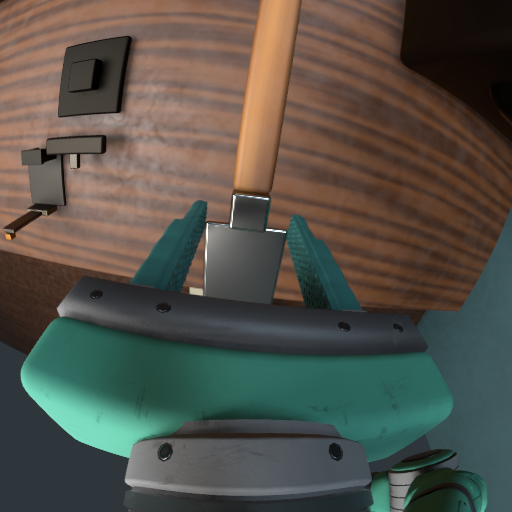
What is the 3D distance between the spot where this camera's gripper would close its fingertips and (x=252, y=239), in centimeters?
1.6

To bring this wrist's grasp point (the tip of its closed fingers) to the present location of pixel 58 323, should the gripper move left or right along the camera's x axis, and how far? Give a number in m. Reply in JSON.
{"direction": "left", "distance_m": 0.050}

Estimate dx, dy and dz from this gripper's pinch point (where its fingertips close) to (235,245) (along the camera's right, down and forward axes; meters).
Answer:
(-0.011, 0.021, 0.005)

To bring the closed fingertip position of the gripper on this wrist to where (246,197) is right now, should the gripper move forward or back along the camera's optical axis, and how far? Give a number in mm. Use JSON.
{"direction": "back", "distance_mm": 28}

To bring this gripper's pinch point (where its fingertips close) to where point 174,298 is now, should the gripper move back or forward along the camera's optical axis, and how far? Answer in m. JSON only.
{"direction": "back", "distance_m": 0.131}

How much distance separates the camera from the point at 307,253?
0.488 feet

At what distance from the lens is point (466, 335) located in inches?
51.70

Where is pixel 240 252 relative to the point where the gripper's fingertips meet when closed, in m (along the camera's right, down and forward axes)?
(-0.007, 0.027, 0.008)

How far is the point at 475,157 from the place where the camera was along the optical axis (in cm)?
45.9

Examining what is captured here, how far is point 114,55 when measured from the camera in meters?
0.332

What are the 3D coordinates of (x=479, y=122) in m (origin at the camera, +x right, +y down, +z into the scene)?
(0.614, -0.367, 0.408)

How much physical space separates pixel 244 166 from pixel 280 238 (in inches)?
2.72

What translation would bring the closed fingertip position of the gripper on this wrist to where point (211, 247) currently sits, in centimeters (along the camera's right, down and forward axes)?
(-3.2, 2.2, 0.5)

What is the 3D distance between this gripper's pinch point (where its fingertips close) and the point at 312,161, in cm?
35.4

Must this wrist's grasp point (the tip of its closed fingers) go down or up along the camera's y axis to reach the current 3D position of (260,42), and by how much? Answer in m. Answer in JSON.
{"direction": "up", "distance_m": 0.117}

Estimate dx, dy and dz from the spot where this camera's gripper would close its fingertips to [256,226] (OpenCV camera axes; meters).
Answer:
(0.007, 0.007, -0.016)

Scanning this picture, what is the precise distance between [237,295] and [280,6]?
0.251 m

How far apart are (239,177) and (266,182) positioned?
0.066ft

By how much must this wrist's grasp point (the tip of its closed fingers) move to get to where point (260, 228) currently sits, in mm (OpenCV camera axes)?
(10, 8, -15)

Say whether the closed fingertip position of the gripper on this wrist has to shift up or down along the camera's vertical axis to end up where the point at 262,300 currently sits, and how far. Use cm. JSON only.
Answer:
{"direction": "down", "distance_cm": 7.4}
